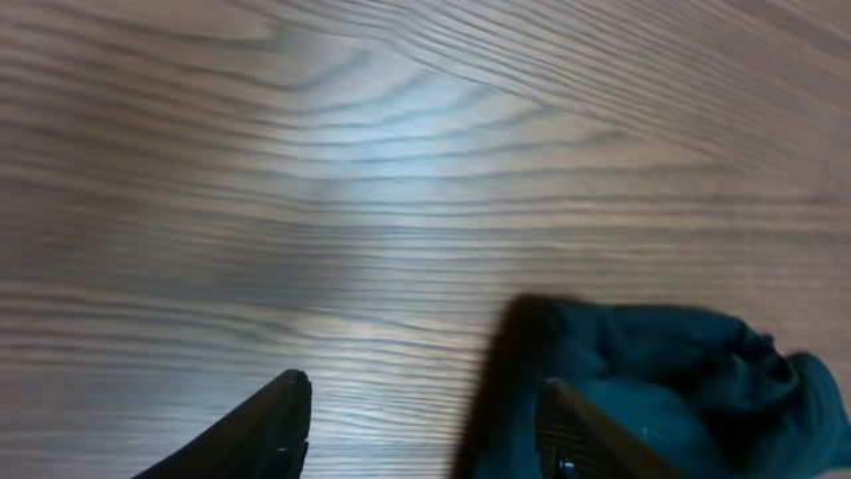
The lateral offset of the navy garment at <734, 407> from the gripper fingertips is 17cm to the right.
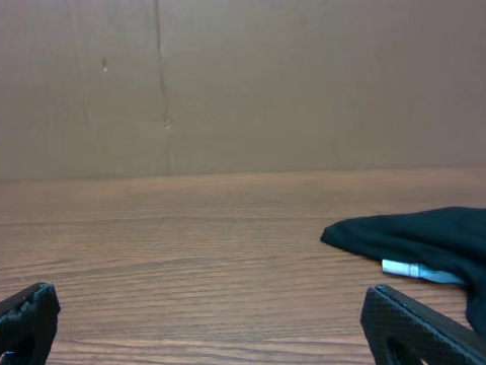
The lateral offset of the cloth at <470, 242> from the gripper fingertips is 27cm to the right.
